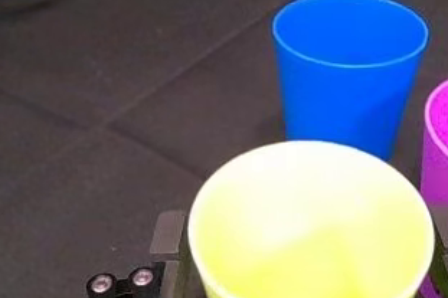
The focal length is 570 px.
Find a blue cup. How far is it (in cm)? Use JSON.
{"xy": [349, 49], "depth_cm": 27.4}
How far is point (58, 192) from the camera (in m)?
0.272
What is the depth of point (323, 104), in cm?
22.6
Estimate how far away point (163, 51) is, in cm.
37.7
